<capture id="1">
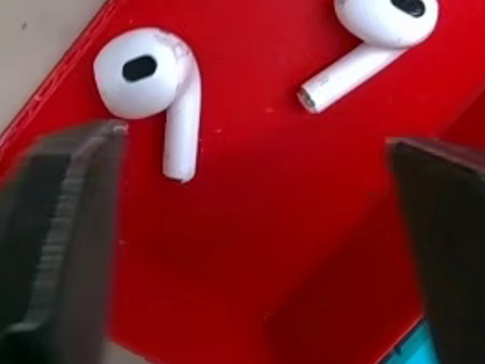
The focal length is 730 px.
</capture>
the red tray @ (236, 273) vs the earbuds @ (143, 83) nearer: The earbuds
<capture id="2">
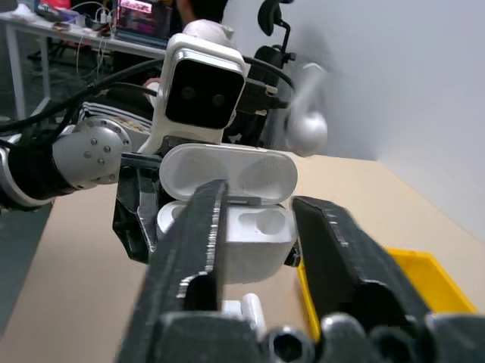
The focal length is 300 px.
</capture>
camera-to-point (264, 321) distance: 12.6 inches
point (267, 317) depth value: 12.9 inches
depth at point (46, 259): 12.5 inches
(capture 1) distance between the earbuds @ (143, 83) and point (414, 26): 2.0 inches
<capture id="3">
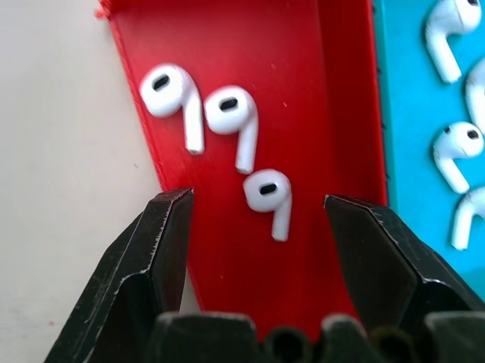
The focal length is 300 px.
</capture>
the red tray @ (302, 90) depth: 4.3 inches
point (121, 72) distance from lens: 3.9 inches
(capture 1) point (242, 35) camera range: 5.4 inches
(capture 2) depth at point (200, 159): 4.8 inches
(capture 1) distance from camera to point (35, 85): 5.3 inches
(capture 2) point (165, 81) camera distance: 6.7 inches
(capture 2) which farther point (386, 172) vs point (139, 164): Point (386, 172)
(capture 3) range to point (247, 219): 4.5 inches
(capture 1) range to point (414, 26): 5.1 inches
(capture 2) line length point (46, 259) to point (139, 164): 9.2 inches
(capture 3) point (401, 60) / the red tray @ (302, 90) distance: 1.5 inches
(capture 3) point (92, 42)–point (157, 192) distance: 2.1 inches
